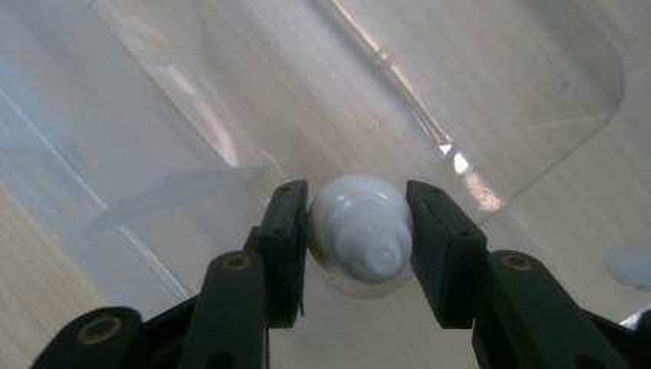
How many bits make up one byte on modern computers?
Eight bits

What depth would a depth sensor at the camera report for the point at (412,219) (metres)? Answer in a sentence.
The distance between the lens and the point at (412,219) is 0.094 metres.

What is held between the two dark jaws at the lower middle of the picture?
It is a small, rounded, pale grey-white plastic-looking object with a narrower tip.

Distance of the point at (283,63) from the lens (metres)? Answer in a sentence.
Looking through the camera, the point at (283,63) is about 0.166 metres away.

How much farther away does the point at (163,94) sit than the point at (464,254) (metres)? Use a full sentence.
The depth of the point at (163,94) minus the depth of the point at (464,254) comes out to 0.099 metres.

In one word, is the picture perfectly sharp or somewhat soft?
Soft

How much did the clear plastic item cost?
Can't tell from the photo.

Is the point at (361,237) or is the point at (129,209) the farther one from the camera? Answer in a sentence.
Of the point at (361,237) and the point at (129,209), the one with the larger depth is the point at (129,209).

